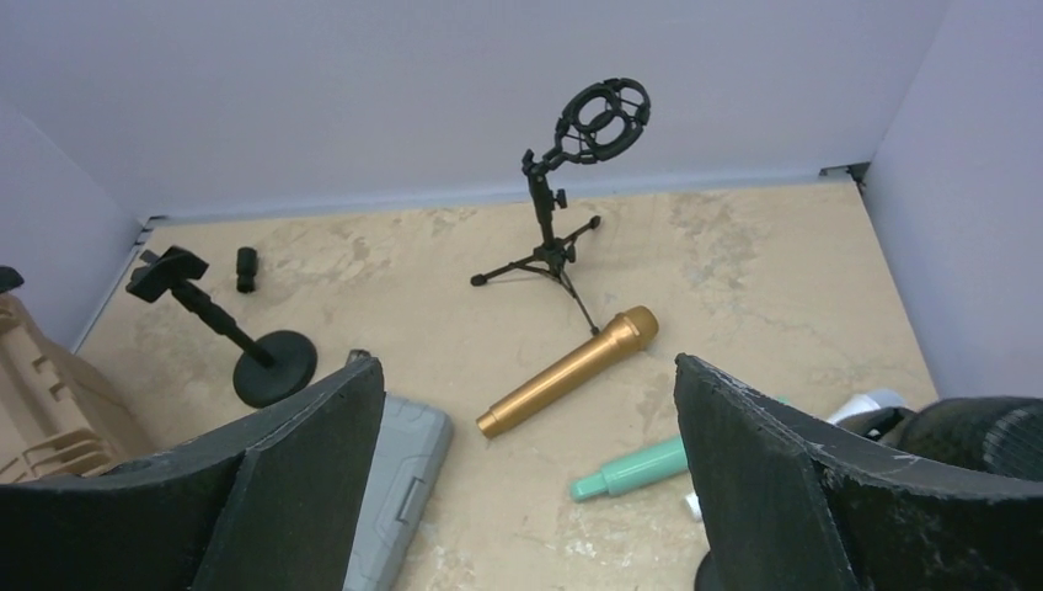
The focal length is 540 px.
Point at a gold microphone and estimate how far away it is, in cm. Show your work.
Position in the image: (631, 329)
Edges: (478, 423), (655, 317)
Size in the image = sqrt((655 - 478)**2 + (423 - 317)**2) = 206 px
Real size ~ 23.1 cm
Depth = focal length * real size / size in the image = 540 * 23.1 / 206 = 60.6 cm
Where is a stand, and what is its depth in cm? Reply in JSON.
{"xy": [277, 363], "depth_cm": 68.5}
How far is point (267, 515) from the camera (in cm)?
8.2
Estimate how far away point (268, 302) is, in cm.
76.9
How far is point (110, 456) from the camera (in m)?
0.444
